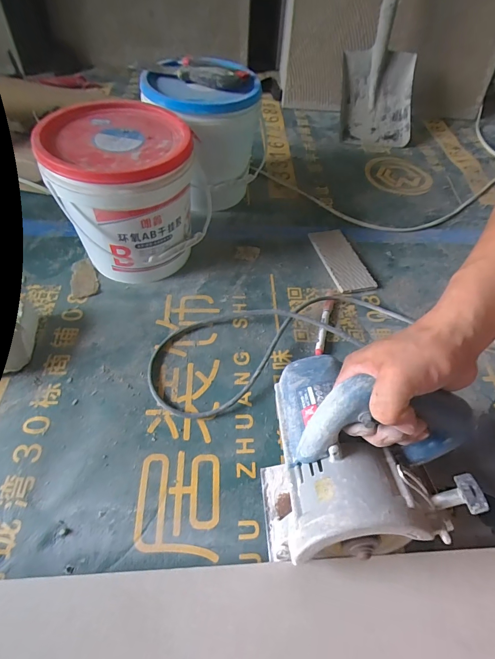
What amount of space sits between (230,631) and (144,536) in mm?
132

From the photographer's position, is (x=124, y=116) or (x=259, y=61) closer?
(x=124, y=116)

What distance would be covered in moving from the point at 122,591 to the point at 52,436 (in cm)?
20.5

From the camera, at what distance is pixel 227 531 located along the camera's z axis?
388 millimetres

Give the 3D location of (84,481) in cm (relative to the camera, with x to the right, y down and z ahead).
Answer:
(-19.0, 17.7, 40.4)

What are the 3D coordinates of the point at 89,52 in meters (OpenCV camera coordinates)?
(-0.447, -0.783, 0.981)

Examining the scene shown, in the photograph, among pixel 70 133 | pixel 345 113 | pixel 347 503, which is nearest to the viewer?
pixel 347 503

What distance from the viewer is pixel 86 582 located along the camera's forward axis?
0.31m

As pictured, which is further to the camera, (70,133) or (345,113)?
(345,113)

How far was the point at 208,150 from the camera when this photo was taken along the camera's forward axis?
61.4 centimetres

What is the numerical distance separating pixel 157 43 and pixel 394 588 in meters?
1.27

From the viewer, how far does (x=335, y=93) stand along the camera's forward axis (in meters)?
0.98

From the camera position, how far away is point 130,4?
0.89 meters

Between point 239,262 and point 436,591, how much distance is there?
51.7 centimetres

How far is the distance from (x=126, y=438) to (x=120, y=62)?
3.572 ft

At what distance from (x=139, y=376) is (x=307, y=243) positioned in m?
0.40

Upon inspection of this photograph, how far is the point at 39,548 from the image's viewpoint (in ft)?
1.20

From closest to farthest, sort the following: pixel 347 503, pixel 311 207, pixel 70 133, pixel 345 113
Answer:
pixel 347 503, pixel 70 133, pixel 311 207, pixel 345 113

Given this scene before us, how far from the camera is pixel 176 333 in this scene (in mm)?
530

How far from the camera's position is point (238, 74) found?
0.59 metres

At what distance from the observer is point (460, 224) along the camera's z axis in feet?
2.48

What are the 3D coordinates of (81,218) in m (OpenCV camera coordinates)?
(-0.229, -0.153, 0.481)

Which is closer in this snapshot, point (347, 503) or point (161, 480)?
point (347, 503)
